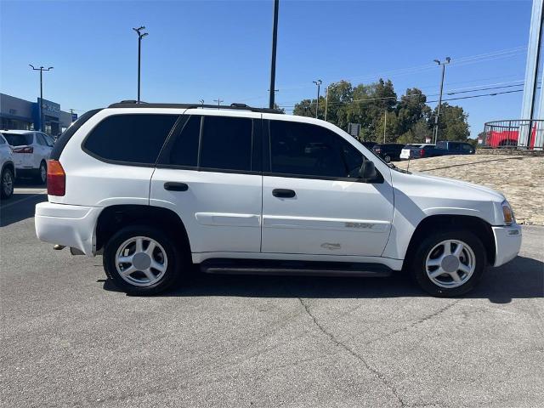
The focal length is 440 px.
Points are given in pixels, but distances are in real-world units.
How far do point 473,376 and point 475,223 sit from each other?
198cm

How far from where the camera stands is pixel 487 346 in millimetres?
3594

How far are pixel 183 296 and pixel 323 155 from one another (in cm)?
205

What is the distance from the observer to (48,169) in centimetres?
441

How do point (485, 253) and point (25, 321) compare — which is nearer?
point (25, 321)

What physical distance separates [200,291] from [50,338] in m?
1.53

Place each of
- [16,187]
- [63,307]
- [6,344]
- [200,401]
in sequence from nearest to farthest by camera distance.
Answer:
[200,401] < [6,344] < [63,307] < [16,187]

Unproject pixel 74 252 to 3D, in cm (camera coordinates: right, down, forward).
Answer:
(-206, 51, 457)

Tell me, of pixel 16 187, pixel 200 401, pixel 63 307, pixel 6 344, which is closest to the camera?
pixel 200 401

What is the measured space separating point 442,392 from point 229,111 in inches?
126

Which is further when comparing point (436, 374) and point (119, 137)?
point (119, 137)

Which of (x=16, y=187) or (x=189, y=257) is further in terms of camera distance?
(x=16, y=187)

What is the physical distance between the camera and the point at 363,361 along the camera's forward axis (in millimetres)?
3287

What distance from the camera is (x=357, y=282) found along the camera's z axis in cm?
506

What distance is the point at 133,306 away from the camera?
167 inches

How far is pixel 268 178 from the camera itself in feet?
14.3

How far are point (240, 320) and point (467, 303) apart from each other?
238cm

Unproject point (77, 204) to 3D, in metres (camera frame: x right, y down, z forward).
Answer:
(-1.92, 0.00, 4.34)

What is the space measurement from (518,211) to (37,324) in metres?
9.84

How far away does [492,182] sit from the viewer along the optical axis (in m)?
12.6

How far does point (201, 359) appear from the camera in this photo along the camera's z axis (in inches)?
129

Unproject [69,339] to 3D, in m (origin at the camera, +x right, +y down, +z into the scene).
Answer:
(-1.63, 1.09, 3.53)

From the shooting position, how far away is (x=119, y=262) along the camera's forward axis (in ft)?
14.6
